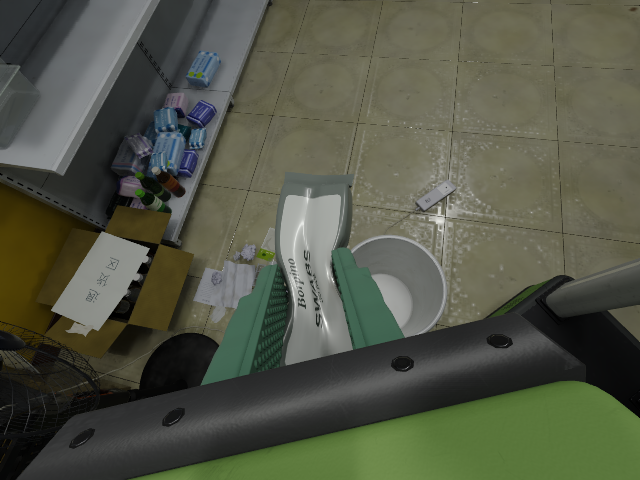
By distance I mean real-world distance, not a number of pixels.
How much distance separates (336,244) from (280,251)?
3.5cm

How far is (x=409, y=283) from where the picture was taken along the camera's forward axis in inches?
51.32

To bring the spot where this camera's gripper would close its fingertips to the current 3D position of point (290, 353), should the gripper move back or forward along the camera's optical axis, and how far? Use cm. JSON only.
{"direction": "back", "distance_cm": 2.0}

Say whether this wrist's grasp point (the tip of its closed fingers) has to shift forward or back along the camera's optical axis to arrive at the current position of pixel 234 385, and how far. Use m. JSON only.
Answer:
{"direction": "back", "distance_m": 0.114}

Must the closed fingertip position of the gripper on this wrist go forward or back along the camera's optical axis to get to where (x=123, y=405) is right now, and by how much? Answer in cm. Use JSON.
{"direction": "back", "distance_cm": 11.1}

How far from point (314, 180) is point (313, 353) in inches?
4.76

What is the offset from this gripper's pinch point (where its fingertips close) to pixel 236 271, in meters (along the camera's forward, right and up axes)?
(1.269, -0.391, -0.129)

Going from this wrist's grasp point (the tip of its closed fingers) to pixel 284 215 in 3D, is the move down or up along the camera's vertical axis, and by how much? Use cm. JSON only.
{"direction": "up", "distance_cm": 3.7}

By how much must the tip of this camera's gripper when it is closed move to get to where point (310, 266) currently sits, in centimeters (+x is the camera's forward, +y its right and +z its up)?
(0.5, 0.1, 0.5)

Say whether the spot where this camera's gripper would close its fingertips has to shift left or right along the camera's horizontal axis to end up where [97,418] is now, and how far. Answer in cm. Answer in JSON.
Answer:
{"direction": "left", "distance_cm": 4.6}

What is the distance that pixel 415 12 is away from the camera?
6.369 feet

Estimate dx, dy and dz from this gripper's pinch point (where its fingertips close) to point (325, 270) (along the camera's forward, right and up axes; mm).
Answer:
(-3, 10, 3)

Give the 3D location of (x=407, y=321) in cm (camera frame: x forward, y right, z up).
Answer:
(129.8, 37.2, -34.6)

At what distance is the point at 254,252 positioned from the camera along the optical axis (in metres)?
1.466

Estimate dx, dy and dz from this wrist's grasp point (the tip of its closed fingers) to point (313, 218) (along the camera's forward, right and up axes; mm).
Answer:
(18, 2, 35)

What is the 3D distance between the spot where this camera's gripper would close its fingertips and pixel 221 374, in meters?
0.097

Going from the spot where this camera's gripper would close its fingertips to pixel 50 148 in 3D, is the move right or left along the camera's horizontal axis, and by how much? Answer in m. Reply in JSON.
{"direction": "left", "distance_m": 0.807}

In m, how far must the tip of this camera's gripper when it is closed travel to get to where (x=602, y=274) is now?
0.999

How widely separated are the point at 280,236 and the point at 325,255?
3.2 cm

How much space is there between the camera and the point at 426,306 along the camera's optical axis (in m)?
1.120
